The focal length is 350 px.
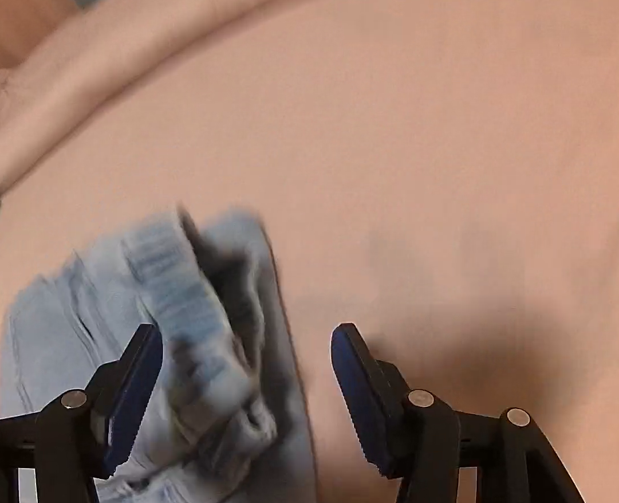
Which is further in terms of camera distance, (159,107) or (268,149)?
(159,107)

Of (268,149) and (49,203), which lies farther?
(49,203)

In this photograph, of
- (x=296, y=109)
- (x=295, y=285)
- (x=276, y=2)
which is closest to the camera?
(x=295, y=285)

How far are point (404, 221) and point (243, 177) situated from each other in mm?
122

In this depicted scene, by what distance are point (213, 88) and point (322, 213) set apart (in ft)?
0.699

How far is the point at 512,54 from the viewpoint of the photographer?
0.228 metres

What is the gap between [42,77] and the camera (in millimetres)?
534

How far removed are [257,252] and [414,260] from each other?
0.087m

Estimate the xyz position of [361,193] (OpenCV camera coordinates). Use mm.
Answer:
(31, -34, 210)

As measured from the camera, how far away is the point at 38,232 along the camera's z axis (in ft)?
1.098

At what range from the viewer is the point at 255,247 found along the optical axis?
0.201 metres

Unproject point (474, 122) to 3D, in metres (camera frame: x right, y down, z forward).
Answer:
(0.112, -0.082, 0.208)

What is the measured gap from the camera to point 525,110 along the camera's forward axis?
0.654ft

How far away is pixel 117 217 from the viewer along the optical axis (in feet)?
0.935

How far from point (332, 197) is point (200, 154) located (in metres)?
0.137

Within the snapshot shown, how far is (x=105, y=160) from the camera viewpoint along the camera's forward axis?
345 millimetres

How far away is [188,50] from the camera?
387 millimetres
